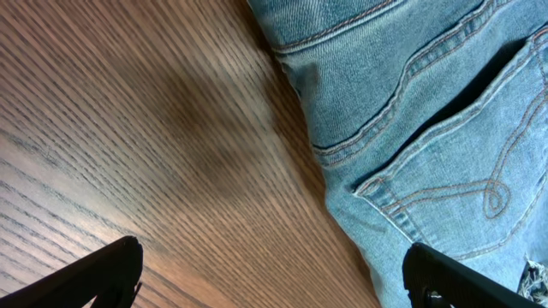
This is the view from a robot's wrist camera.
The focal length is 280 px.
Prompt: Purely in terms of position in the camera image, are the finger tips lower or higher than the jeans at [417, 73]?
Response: lower

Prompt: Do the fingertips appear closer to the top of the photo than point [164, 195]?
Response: no

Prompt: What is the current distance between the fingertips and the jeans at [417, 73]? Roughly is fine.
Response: about 5 inches

